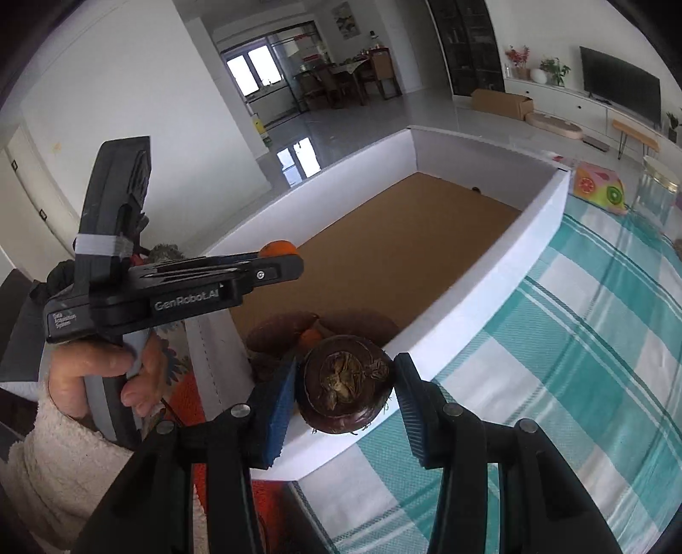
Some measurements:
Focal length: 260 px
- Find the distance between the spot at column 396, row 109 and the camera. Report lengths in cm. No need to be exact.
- 263 centimetres.
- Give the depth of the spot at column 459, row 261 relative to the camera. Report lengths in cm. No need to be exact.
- 31 centimetres.
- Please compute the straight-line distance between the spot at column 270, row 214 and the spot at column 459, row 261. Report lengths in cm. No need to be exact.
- 27 centimetres.
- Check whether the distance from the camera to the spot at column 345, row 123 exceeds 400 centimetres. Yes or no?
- No.
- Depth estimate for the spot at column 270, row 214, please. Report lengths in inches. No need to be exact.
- 14 inches.
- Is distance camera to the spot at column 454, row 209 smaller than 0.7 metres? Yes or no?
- Yes.
